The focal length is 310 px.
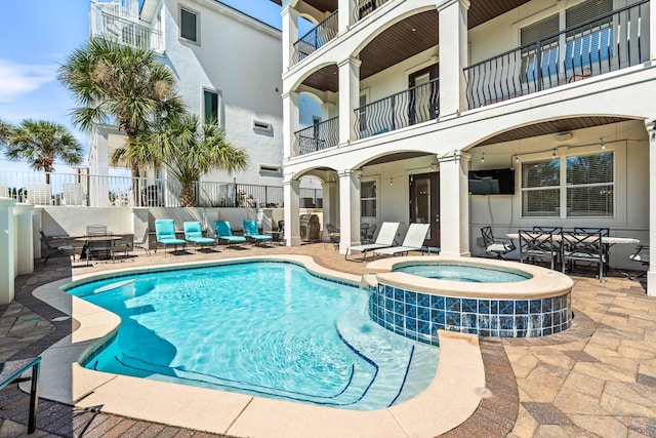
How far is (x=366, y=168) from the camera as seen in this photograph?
43.8ft

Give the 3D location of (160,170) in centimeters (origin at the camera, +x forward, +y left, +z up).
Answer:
(1416, 766, 220)

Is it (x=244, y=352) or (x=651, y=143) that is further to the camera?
(x=651, y=143)

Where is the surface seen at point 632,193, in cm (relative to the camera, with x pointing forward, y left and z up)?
(708, -697, 59)

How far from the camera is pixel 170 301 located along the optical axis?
616cm

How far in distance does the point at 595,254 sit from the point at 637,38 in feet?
15.8

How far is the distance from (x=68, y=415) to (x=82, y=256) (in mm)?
9571

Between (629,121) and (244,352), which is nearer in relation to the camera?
(244,352)

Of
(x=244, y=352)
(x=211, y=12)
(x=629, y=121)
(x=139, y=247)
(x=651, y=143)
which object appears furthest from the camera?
(x=211, y=12)

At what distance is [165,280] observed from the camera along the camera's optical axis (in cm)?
767

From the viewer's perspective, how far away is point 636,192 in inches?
278

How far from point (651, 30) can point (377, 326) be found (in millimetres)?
6535

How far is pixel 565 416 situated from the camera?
2.15 metres

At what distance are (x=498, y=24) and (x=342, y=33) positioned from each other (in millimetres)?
4549

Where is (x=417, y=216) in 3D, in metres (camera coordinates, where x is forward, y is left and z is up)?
(11.52, -3.33, 0.08)

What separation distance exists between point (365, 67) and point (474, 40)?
12.6 feet

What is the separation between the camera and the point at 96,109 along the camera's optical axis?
11750 mm

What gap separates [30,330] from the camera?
12.5 ft

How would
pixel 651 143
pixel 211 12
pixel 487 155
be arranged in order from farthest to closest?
pixel 211 12 > pixel 487 155 > pixel 651 143

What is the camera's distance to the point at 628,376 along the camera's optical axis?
105 inches

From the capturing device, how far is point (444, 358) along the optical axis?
298 centimetres

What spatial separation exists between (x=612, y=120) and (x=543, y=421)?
7741mm

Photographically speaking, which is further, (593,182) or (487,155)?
(487,155)
